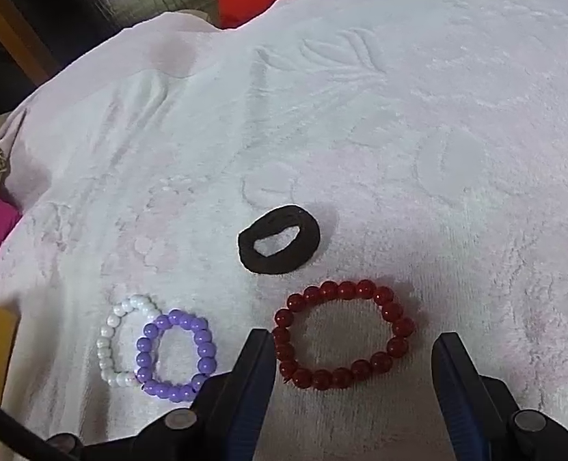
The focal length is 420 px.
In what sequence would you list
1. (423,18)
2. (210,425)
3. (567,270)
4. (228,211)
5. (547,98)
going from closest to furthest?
(210,425)
(567,270)
(547,98)
(228,211)
(423,18)

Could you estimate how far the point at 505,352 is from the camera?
149mm

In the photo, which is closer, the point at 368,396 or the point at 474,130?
the point at 368,396

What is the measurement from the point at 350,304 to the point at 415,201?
66mm

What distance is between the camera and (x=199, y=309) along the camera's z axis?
0.245 meters

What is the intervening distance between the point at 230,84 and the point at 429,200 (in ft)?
0.952

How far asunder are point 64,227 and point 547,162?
0.452 metres

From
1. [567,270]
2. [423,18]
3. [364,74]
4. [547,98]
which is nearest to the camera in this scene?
[567,270]

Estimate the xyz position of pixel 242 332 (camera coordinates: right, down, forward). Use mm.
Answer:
(-23, 54, 219)

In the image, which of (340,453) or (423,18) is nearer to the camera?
(340,453)

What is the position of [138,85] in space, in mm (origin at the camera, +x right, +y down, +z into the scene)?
(-206, -198, 533)

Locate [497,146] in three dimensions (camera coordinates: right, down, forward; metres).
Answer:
(0.119, -0.048, 0.210)

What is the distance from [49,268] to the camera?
1.266 feet

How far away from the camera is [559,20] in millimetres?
250

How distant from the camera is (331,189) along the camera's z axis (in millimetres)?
246

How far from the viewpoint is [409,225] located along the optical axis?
207mm

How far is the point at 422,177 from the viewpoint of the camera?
22.1 cm

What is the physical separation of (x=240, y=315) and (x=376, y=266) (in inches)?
3.09

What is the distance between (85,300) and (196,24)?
0.496 meters

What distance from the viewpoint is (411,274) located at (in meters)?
0.191

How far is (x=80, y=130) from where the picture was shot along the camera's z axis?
0.581 meters

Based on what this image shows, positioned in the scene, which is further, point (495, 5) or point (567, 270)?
point (495, 5)

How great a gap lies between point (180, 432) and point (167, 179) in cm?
30.3
